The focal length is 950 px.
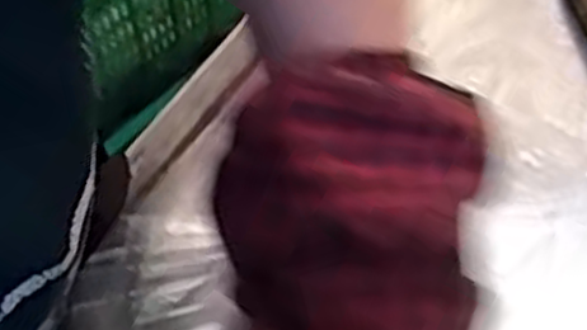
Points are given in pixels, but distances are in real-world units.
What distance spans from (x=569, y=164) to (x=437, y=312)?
25.9 centimetres

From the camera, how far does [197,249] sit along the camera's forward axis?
0.536m

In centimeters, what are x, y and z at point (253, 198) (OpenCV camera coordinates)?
(-1.3, 1.1, 32.2)

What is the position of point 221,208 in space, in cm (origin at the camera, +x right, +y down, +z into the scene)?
(-2.5, 1.5, 33.9)

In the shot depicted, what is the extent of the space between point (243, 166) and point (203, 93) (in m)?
0.269

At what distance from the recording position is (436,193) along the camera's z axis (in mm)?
322

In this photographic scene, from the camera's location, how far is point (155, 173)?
56.2cm

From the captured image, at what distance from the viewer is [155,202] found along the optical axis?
557 mm

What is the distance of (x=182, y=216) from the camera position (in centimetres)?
55.3

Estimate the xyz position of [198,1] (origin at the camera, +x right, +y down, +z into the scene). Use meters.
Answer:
(-0.116, -0.201, 1.169)

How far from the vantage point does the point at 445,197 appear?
0.324 m

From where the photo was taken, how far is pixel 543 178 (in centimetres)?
54.4

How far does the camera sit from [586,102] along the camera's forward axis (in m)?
0.569

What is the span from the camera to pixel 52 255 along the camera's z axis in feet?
0.848

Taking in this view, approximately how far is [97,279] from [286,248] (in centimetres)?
23.2
